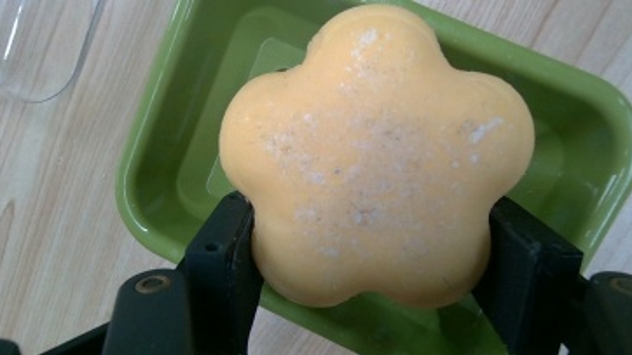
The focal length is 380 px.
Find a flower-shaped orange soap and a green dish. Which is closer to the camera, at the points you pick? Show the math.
Flower-shaped orange soap: pixel (377, 140), depth: about 6.3 cm
Green dish: pixel (233, 39), depth: about 11.8 cm
Depths: 6.3 < 11.8
Answer: flower-shaped orange soap
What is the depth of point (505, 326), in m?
0.073
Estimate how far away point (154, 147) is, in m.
0.111
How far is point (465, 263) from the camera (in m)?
0.069
